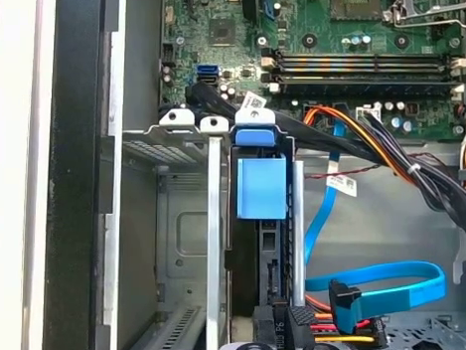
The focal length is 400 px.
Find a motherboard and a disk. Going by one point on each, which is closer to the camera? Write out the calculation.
Motherboard: at (338, 19), depth ≈ 31.9 cm
Disk: at (273, 259), depth ≈ 17.3 cm
Depths: 17.3 < 31.9
Closer to the camera: disk
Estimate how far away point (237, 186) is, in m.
0.17
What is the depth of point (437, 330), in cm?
29.6
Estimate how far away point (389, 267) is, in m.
0.20
